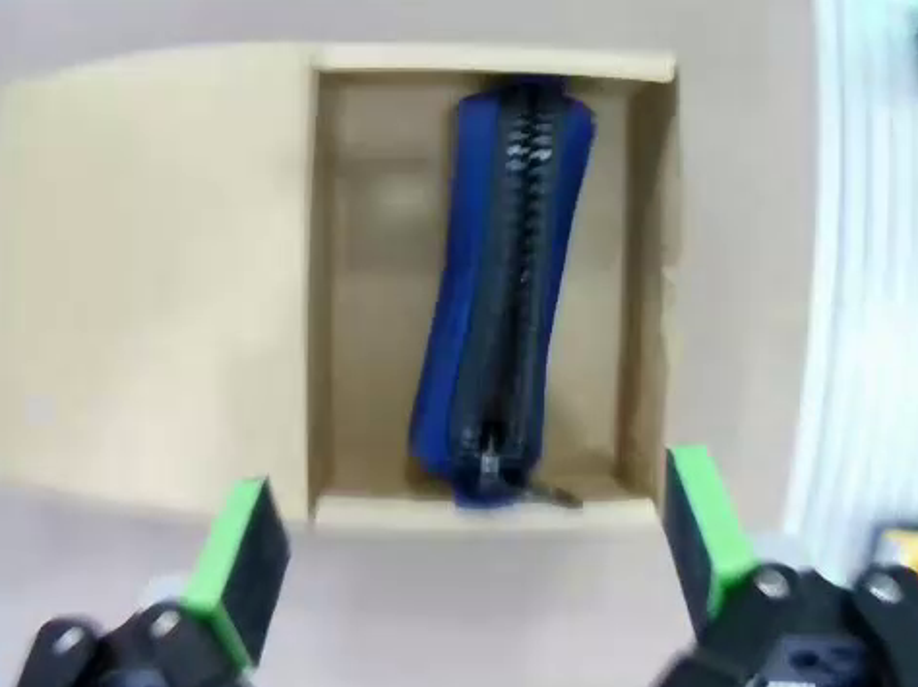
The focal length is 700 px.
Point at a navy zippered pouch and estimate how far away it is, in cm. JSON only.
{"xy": [510, 293], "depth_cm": 32.2}
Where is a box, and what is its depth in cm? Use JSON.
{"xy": [132, 273], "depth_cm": 32.9}
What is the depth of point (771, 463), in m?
0.436
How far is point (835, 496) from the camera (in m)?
0.584
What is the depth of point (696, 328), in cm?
42.8
